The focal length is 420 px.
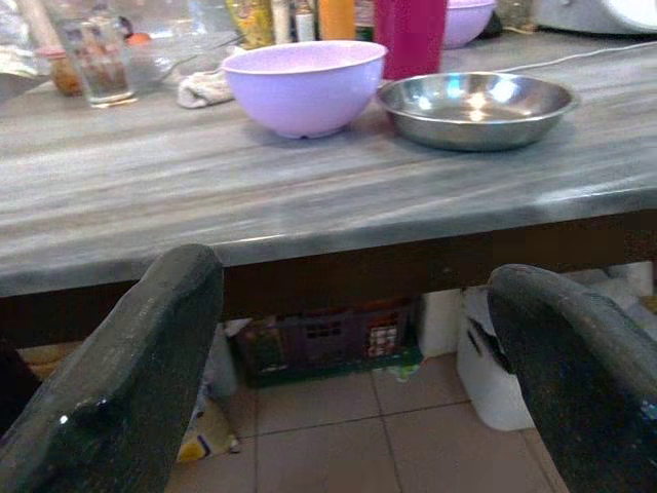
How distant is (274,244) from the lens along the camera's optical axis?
242mm

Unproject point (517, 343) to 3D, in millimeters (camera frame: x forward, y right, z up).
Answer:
(89, 39, -21)

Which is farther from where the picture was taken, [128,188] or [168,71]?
[168,71]

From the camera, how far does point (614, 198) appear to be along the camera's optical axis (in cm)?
25.8

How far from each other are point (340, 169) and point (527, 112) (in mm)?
183

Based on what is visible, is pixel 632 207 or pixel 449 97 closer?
pixel 632 207

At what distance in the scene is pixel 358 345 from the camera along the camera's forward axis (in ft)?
3.23

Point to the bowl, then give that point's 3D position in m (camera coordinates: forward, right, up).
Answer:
(303, 84), at (0.309, -0.023, 0.118)

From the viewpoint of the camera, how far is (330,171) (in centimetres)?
31.1

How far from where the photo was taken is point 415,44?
49.9 centimetres

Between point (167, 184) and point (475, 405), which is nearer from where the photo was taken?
point (167, 184)

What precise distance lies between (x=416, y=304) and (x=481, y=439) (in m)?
0.31

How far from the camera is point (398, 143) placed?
0.34m

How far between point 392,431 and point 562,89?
2.507ft

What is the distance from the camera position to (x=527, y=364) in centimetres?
8.6

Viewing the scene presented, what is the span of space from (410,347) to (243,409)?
42.0cm

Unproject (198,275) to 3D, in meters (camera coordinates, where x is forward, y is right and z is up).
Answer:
(0.083, -0.027, -0.006)

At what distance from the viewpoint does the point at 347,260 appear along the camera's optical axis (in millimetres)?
251
